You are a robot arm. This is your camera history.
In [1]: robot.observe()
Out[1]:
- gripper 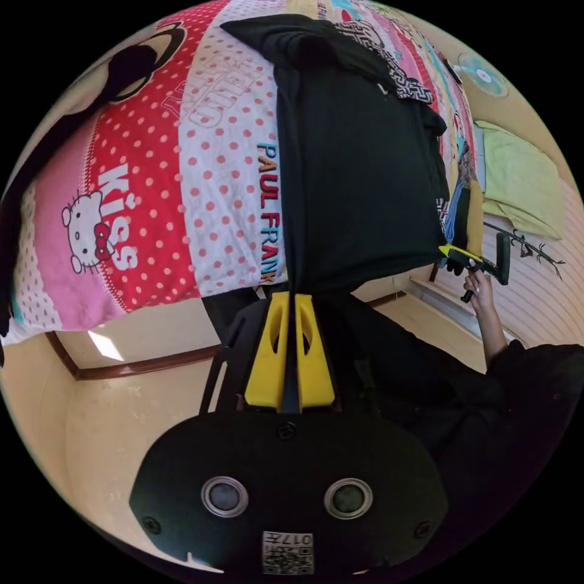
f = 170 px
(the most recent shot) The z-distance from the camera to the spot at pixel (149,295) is 153 millimetres.
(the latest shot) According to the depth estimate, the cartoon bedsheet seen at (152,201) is 107 millimetres from the camera.
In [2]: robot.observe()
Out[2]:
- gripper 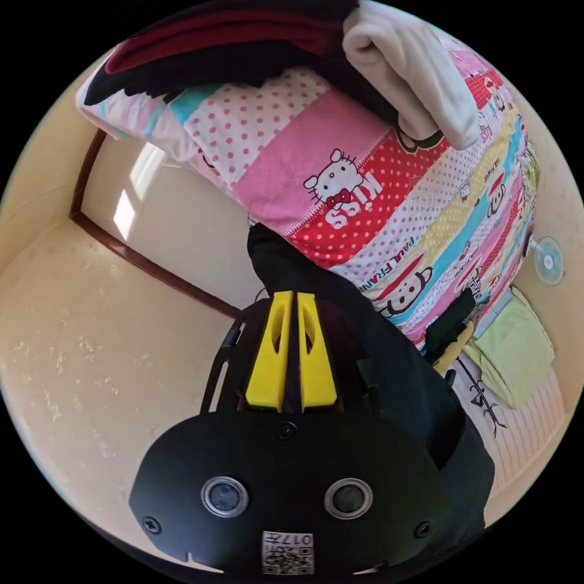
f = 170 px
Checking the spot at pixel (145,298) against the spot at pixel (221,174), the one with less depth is the spot at pixel (221,174).
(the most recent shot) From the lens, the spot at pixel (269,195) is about 219 millimetres away.
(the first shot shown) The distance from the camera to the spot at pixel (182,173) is 110 millimetres.
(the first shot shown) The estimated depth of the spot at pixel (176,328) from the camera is 796 millimetres.
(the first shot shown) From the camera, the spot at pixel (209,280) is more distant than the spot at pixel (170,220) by 54 millimetres.
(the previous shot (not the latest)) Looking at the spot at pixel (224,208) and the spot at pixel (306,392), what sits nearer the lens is the spot at pixel (306,392).
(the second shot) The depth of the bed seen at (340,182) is 214 millimetres.
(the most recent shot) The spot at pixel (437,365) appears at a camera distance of 630 millimetres.
